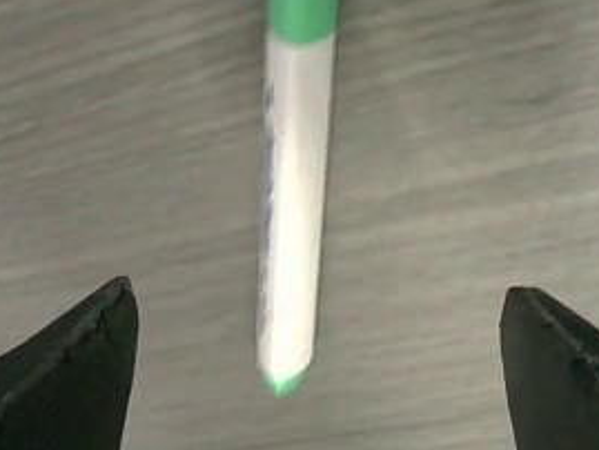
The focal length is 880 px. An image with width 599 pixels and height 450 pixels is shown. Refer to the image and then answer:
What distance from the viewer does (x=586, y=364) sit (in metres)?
0.103

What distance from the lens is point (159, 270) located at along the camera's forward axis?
21.0 centimetres

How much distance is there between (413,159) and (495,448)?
91 mm

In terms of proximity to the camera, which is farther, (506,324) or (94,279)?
(94,279)

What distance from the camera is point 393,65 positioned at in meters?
0.168

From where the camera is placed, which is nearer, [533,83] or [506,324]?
[506,324]

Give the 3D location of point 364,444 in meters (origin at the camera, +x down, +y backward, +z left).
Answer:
(0.058, -0.235, -0.017)

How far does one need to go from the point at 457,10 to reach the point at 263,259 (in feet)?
0.226

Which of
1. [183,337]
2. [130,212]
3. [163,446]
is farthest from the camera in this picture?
[163,446]

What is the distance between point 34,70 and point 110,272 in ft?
0.177

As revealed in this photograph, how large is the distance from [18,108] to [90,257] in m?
0.041

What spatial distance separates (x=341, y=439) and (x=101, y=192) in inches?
3.65

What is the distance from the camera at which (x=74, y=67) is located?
0.591 ft

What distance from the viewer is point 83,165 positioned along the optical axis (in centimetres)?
19.5

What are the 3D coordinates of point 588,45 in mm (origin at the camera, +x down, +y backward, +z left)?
(-33, -159, -54)

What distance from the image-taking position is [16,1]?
0.173m

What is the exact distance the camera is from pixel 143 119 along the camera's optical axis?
18.5cm

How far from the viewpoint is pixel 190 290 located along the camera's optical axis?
0.696 ft

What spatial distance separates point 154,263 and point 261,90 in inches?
2.18

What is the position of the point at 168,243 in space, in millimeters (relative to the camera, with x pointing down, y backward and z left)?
(4, -204, 30)

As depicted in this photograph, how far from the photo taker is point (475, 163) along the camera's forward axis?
0.583 ft

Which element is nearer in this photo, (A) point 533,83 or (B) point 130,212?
(A) point 533,83

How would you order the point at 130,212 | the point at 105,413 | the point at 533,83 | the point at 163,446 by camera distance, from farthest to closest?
the point at 163,446
the point at 130,212
the point at 533,83
the point at 105,413
